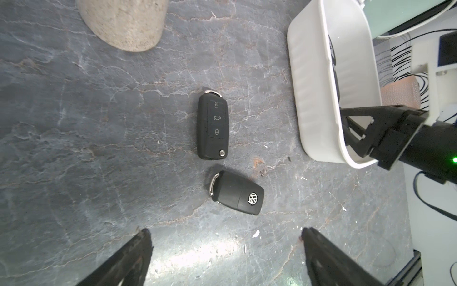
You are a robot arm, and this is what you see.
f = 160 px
Q: Hit the white storage box near [334, 18] sideways toward the nearest side edge of the frame. Which way is that, right or left?
A: right
Q: For a grab at the centre of this view, which way would the grab be too far relative to the white storage box near [334, 18], left or right?
A: left
